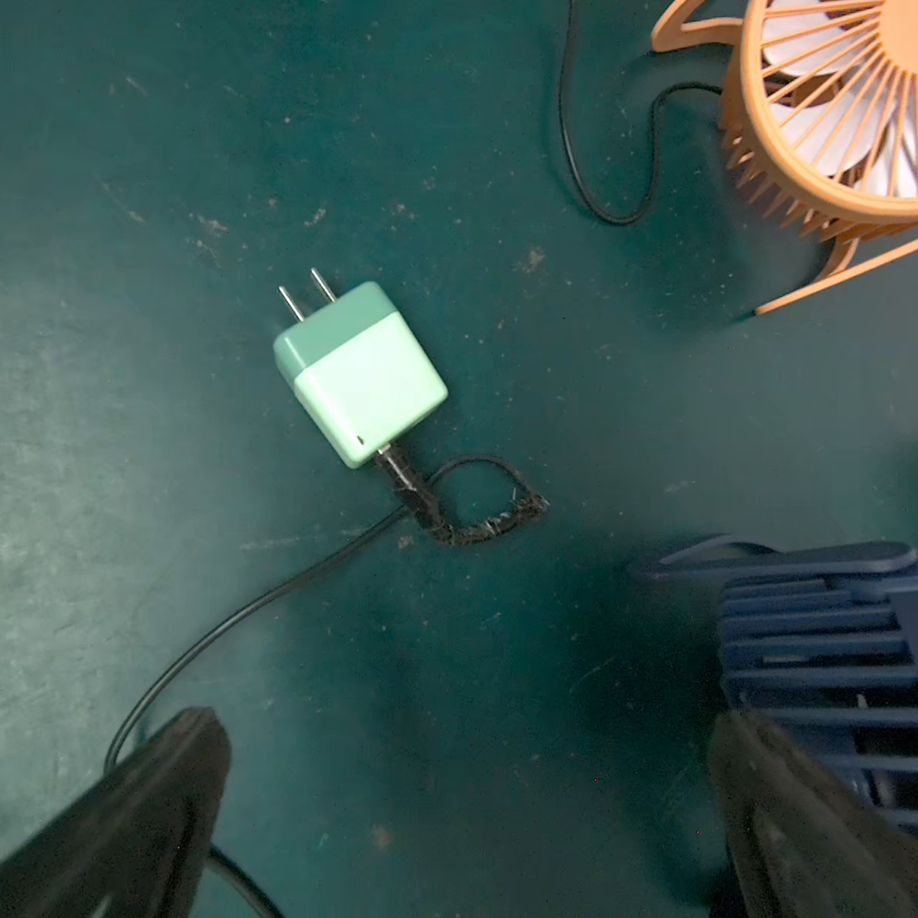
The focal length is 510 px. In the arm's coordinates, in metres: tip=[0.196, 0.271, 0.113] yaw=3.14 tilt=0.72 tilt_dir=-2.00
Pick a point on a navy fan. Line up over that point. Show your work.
Navy fan: pixel (861, 675)
Where the gripper would land: (375, 647)
Error right in the image ≈ 0.121 m
Error up in the image ≈ 0.001 m
Image right, in the arm's axes = (cos(yaw), sin(yaw)) = (cos(3.14), sin(3.14)) = (-1.000, 0.002)
Image up, in the arm's axes = (-sin(yaw), cos(yaw)) = (-0.002, -1.000)
Move = error right × image right + error up × image up = 0.121 × (-1.000, 0.002) + 0.001 × (-0.002, -1.000) = (-0.121, -0.001) m
New position = tip + move = (0.196, 0.271) + (-0.121, -0.001) = (0.075, 0.270) m
Length of the move = √((-0.121)² + (-0.001)²) = 0.121 m
Lined up already (within 0.02 m)? 0.121 ≥ 0.02, so no
